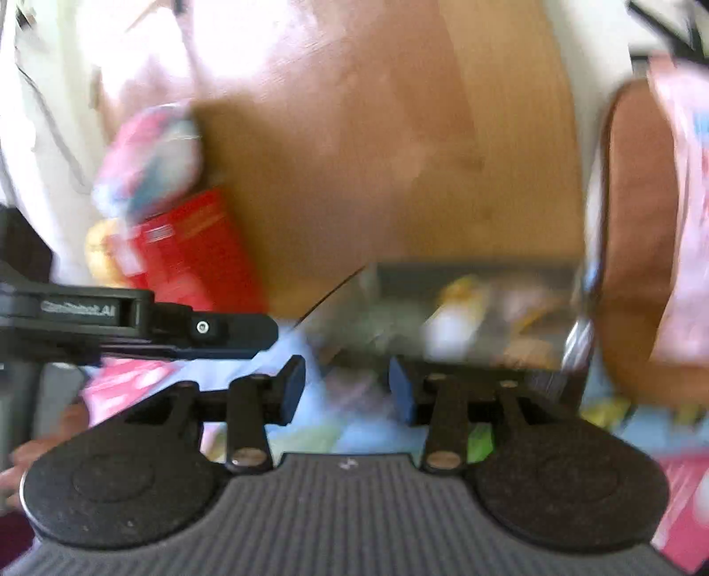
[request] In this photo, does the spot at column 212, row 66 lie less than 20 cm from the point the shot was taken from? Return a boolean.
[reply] false
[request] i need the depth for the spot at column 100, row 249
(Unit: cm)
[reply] 45.0
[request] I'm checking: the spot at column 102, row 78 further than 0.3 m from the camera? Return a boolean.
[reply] true
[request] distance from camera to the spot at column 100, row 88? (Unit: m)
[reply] 0.444
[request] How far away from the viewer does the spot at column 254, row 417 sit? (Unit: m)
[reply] 0.072
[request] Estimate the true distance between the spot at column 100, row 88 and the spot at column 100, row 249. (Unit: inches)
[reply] 13.8
